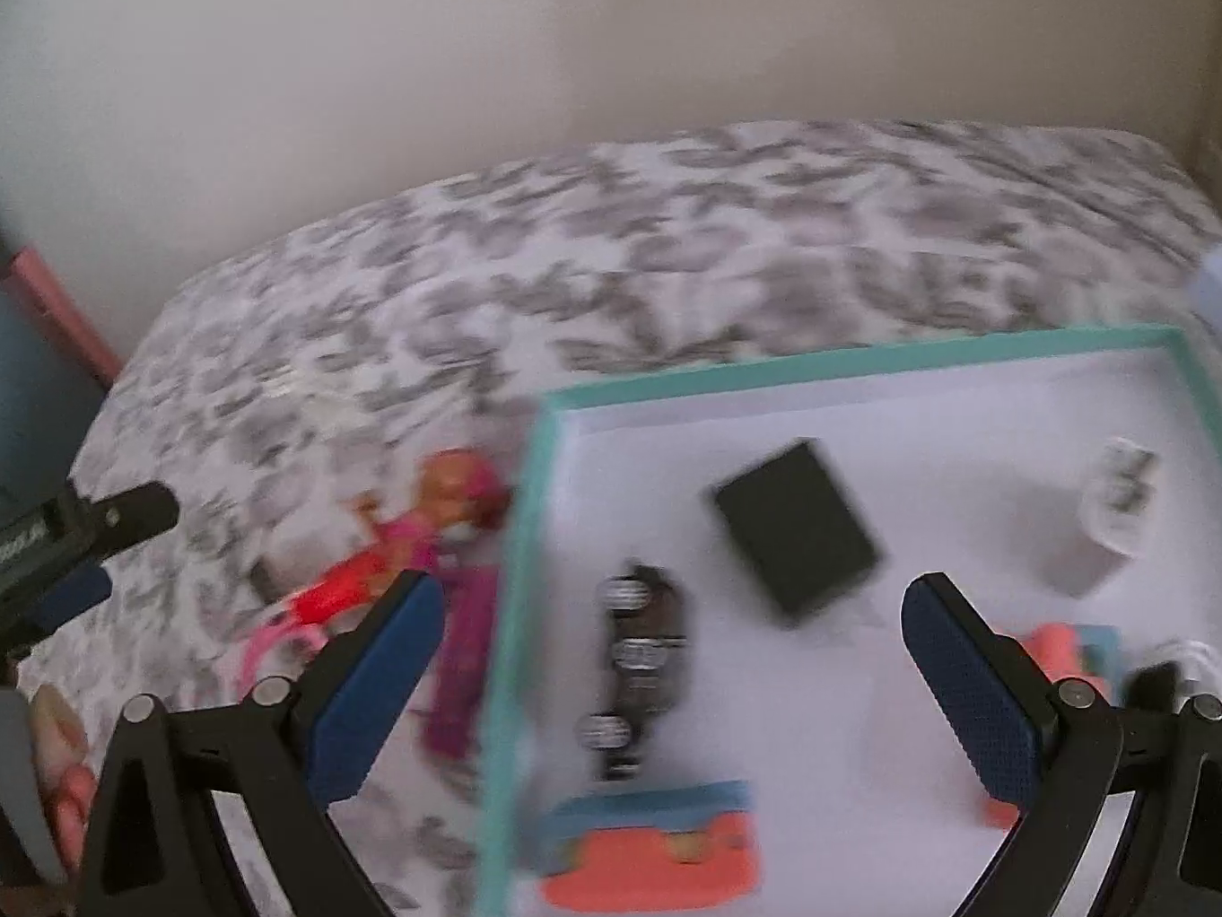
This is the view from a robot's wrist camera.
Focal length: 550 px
If a tool sweeps the white charger at <1117, 517> rightward in the camera image, does the white charger at <1117, 517> get closer to the toy car? -> no
A gripper sweeps horizontally across the image from the right edge to the left edge. Which does it pass first, the white charger at <1117, 517> or the toy car? -> the white charger
Were the photo printed and hung upside down on a wall, which of the toy car or the coral-and-blue block at <659, 849> would be seen nearer the floor? -> the toy car
To set a sponge in the opposite half of the image from the part of the teal box at <839, 364>, should the robot put it in the right or left half? -> left
